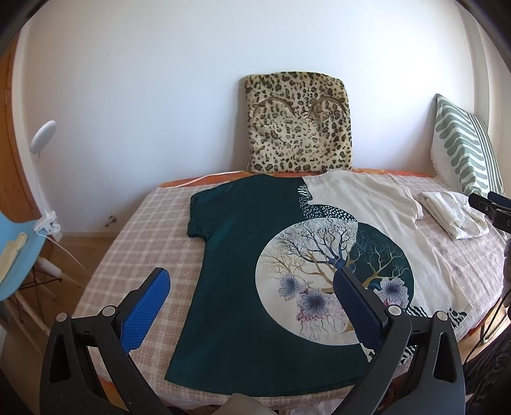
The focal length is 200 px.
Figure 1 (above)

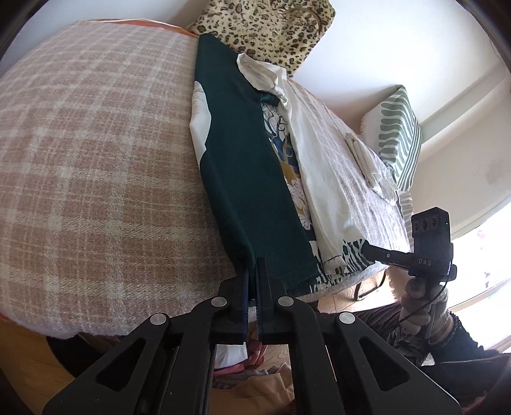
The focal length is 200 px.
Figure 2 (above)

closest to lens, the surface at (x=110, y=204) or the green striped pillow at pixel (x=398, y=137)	The surface at (x=110, y=204).
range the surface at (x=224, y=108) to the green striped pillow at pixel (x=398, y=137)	93.0 centimetres.
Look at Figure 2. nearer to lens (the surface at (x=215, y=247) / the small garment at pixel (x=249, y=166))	The surface at (x=215, y=247).
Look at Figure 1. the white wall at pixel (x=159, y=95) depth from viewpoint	59.6 centimetres.
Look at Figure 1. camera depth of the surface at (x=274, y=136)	61.0 centimetres.
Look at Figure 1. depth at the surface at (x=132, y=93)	58.1 centimetres.
